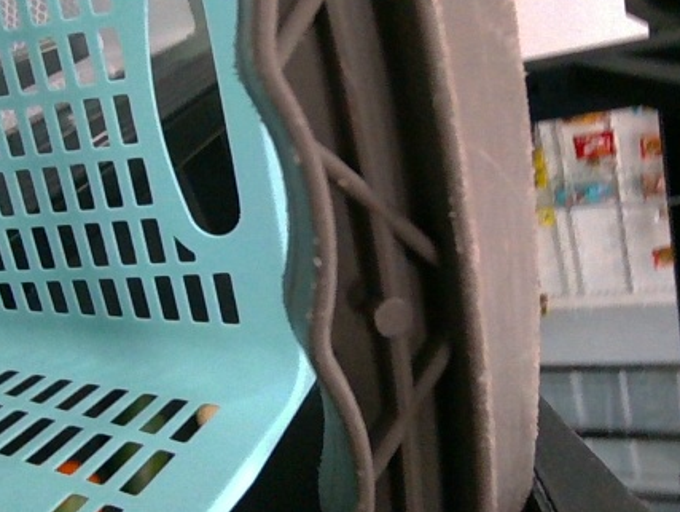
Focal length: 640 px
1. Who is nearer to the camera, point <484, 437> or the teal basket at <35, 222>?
Point <484, 437> is closer.
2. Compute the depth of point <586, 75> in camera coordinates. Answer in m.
0.588 m or so.
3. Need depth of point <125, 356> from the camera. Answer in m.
It's roughly 0.305 m from the lens.
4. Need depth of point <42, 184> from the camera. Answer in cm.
Approximately 29.4 cm.
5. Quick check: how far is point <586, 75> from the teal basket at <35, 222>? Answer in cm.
50.0 cm or so.
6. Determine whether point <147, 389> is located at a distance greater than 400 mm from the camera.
no
